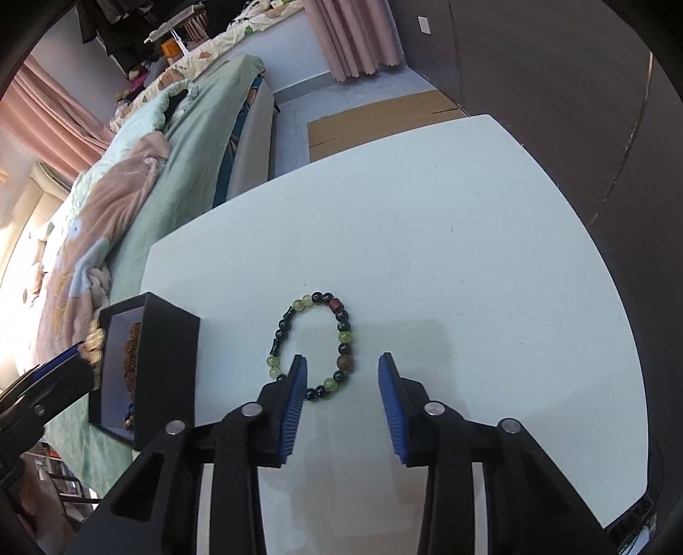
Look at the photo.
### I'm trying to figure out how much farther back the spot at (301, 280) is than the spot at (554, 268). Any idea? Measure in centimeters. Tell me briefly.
Something like 5.9 cm.

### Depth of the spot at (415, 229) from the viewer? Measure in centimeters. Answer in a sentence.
It's 17.3 cm away.

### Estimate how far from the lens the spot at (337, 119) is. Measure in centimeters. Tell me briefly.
104.6 cm or so.

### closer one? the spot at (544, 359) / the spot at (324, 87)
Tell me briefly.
The spot at (544, 359), by the look of it.

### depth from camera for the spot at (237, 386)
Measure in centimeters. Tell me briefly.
17.0 cm, roughly.

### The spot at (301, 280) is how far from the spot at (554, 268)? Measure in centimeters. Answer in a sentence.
It comes to 17.6 cm.

